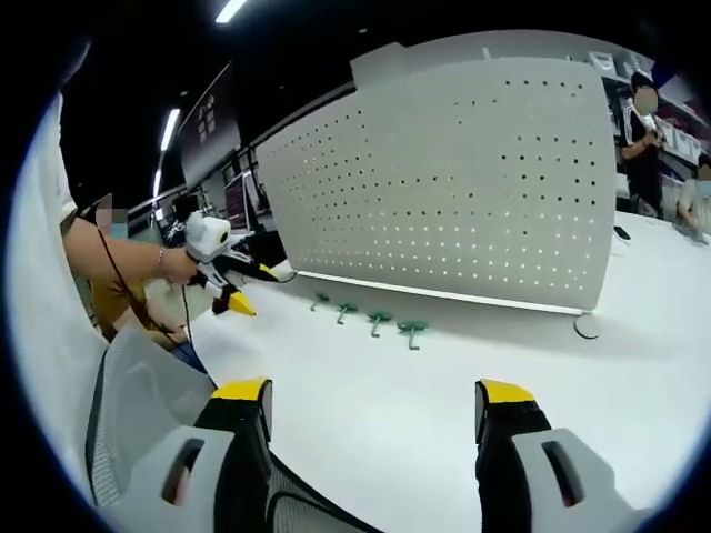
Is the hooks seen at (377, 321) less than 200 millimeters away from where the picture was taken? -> No.
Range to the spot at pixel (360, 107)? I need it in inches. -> Roughly 12.2 inches from the viewpoint.
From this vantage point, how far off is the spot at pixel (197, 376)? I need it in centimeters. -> Close to 30.5 centimeters.
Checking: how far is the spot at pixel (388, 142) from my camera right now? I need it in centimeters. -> The spot at pixel (388, 142) sits about 32.1 centimeters away.
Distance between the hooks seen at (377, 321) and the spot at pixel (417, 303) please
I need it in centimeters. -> Around 8.1 centimeters.
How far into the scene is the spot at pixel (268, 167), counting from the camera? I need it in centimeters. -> I'd estimate 50.6 centimeters.
